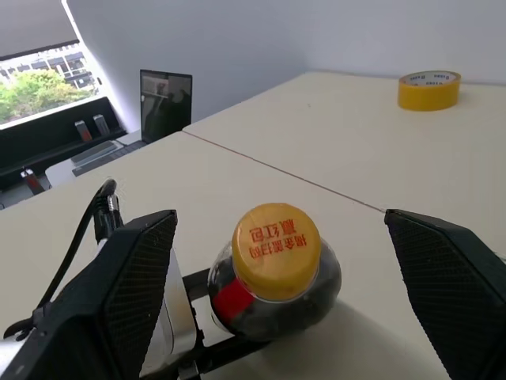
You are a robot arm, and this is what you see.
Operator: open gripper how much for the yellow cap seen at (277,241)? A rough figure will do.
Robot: The real width of the yellow cap seen at (277,241) is roughly 0.03 meters.
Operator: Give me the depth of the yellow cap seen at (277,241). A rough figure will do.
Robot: The yellow cap seen at (277,241) sits 0.12 meters from the camera.
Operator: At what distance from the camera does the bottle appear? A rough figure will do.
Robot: The bottle sits 0.12 meters from the camera.
